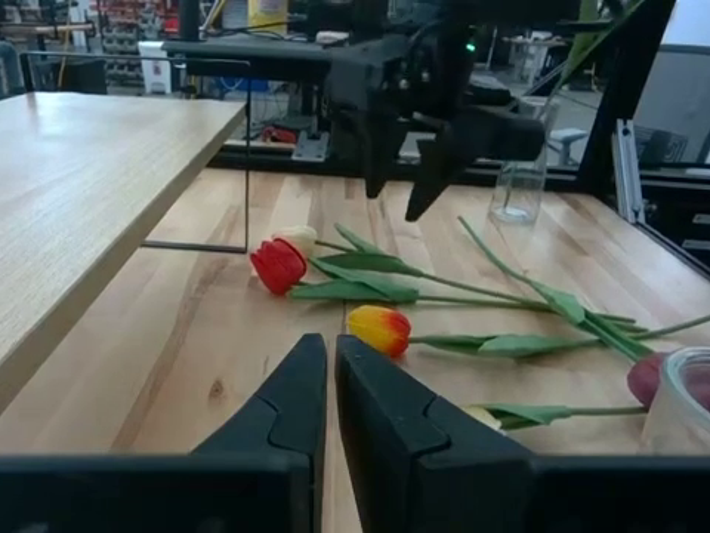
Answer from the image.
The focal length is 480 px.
Of the long leaf at pixel (x=354, y=239) and the red tulip at pixel (x=278, y=261), the more distant from the viewpoint is the long leaf.
The red tulip at pixel (x=278, y=261) measures 4.5cm across.
